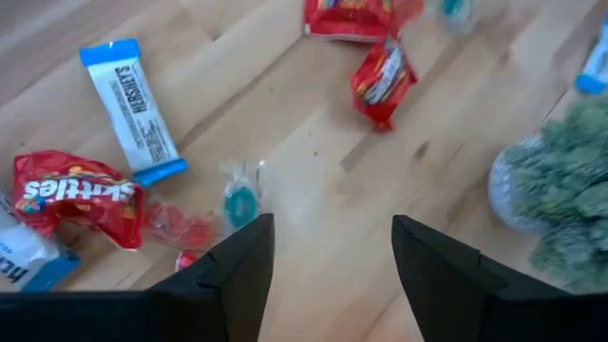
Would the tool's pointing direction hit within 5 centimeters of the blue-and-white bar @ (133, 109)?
no
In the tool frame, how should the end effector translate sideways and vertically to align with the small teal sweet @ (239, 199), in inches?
left: 2.3 inches, down: 1.5 inches
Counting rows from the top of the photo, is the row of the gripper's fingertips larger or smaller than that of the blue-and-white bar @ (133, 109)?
larger
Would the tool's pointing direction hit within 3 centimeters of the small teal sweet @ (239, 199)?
no
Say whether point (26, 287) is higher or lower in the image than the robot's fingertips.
lower
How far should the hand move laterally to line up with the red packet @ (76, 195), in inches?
left: 5.4 inches
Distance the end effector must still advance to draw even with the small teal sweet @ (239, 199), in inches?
4.2 inches
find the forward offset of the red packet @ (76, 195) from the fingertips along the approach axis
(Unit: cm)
5.7 centimeters
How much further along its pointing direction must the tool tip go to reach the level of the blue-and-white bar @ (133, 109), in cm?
9.9 centimeters
